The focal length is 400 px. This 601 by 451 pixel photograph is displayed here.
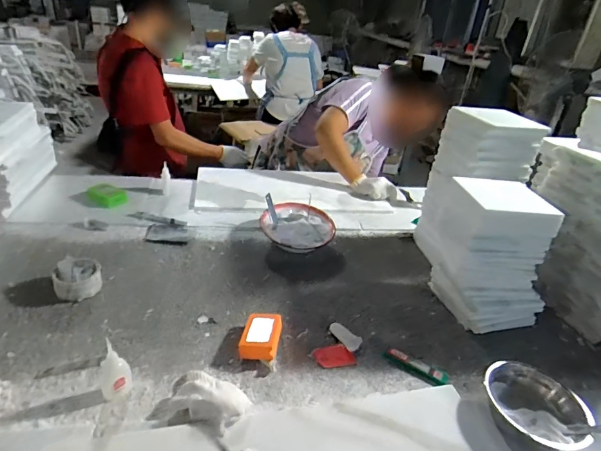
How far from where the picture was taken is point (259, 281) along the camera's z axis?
34.82 inches

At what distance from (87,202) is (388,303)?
2.803 ft

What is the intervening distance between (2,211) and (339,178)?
1014mm

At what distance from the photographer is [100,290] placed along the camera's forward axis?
0.790m

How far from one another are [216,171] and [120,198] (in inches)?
14.40

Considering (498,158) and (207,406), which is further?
(498,158)

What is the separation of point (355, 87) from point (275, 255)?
0.731m

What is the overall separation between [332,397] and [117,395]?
1.087ft

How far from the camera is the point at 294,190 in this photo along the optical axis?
4.309 feet

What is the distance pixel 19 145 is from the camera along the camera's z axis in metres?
0.977

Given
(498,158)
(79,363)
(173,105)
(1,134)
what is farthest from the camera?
(173,105)

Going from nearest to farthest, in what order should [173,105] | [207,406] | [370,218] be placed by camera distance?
[207,406], [370,218], [173,105]

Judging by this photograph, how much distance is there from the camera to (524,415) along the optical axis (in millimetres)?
601

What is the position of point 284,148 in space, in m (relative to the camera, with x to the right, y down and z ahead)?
(-0.063, -0.300, 1.540)

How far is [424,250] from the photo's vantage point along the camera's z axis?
1050 mm

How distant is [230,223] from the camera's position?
1098 millimetres

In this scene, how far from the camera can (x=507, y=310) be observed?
2.518 ft

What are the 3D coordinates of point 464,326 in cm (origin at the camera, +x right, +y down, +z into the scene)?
(33.4, 20.5, 81.3)

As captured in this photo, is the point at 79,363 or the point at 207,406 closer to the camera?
the point at 207,406

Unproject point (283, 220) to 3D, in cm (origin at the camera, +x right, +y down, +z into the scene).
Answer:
(-4.8, -1.5, 107.6)

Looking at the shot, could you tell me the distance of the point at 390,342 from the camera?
0.751 meters

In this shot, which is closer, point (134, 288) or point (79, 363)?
point (79, 363)

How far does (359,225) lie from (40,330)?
807 mm
